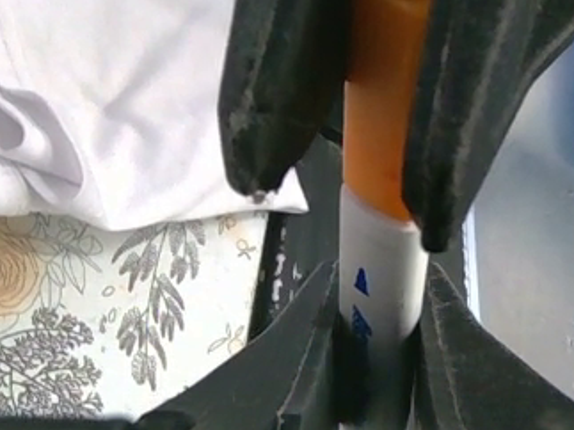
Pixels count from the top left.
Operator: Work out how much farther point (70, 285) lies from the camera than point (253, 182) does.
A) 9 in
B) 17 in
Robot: A)
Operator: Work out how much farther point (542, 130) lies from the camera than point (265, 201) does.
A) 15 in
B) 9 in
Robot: B)
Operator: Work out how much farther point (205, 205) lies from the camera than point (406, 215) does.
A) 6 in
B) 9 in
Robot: B)
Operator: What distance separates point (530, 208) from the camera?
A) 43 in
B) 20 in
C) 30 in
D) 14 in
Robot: B)
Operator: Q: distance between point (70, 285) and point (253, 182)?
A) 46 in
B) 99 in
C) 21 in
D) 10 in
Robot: D)
